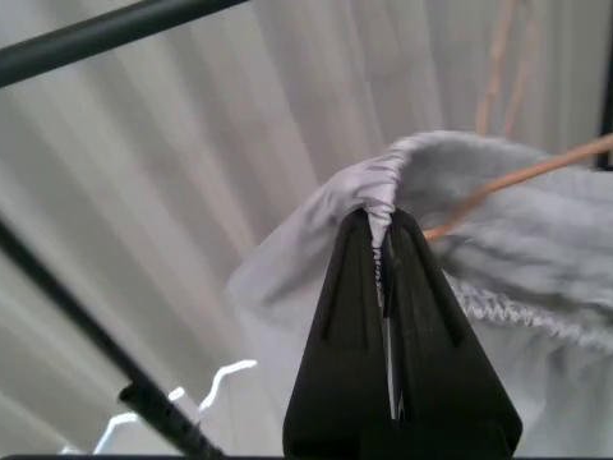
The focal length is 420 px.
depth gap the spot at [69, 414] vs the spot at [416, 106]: 23.4 cm
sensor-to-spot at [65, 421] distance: 130.4 cm
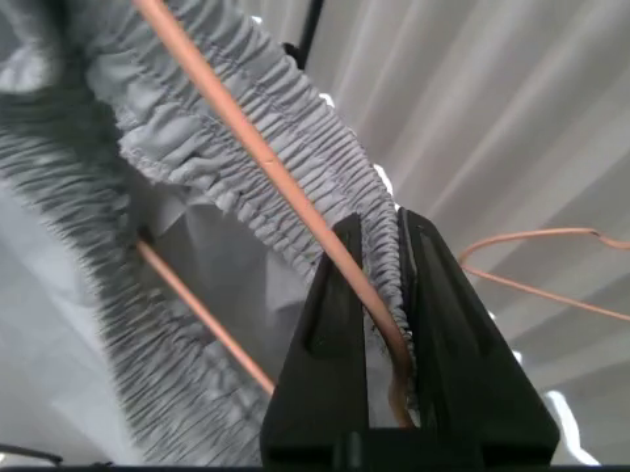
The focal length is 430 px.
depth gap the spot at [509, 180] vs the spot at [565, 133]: 16.9 cm
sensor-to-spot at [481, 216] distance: 122.3 cm
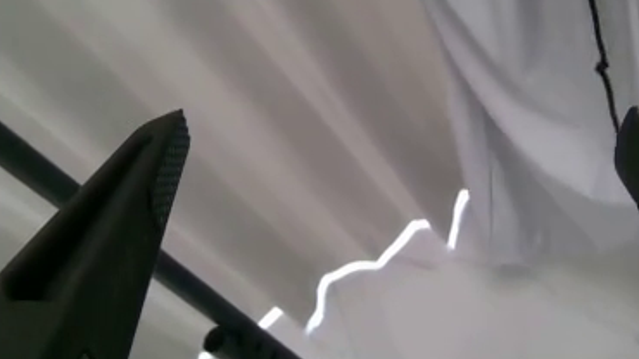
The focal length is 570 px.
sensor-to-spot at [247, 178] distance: 118.2 cm
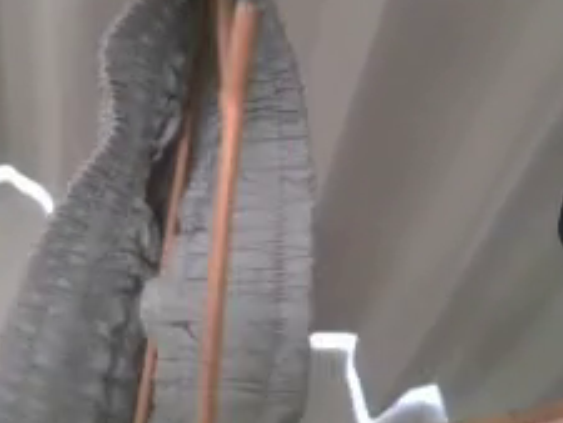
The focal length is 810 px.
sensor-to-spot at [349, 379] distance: 127.5 cm
